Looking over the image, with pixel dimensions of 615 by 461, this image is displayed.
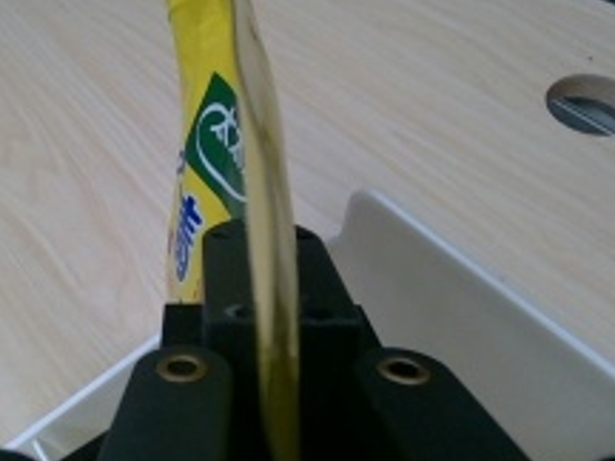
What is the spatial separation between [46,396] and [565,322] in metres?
0.237

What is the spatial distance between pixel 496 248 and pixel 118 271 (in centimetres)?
18.9

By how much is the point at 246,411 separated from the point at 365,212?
0.528 ft

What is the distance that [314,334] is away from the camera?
0.254 ft

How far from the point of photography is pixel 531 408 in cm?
22.1

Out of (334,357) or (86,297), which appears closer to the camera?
(334,357)

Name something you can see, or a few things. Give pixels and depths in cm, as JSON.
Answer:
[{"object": "tray", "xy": [502, 351], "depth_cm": 21.7}]

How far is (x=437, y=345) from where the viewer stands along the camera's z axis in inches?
9.55

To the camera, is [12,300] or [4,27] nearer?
[12,300]

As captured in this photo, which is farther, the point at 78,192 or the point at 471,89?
the point at 471,89

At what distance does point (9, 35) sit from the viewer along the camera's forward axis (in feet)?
1.420

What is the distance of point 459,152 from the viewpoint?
0.359 m

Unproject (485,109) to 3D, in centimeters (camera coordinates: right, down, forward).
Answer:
(9.9, -6.9, 37.7)

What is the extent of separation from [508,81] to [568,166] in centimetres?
6.9

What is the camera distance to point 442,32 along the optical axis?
1.371 feet

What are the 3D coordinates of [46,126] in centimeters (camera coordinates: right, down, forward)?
(-16.7, -6.7, 37.5)

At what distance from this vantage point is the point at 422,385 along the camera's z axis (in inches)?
2.80

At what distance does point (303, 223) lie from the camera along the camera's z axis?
1.085 ft
